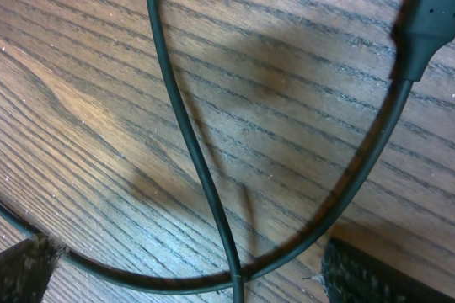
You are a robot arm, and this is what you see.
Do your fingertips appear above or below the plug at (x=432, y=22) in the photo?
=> below
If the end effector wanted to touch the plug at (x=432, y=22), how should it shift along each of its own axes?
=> right 6.5cm / up 7.2cm / forward 1.0cm
